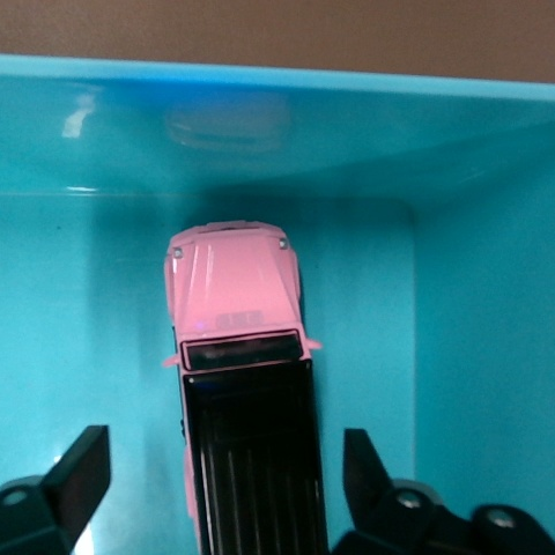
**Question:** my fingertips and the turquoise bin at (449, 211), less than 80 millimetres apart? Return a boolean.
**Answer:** False

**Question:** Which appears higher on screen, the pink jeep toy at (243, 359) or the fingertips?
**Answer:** The pink jeep toy at (243, 359).

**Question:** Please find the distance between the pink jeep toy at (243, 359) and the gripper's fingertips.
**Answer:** 0.034 metres.

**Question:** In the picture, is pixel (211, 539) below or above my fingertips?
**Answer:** Below.

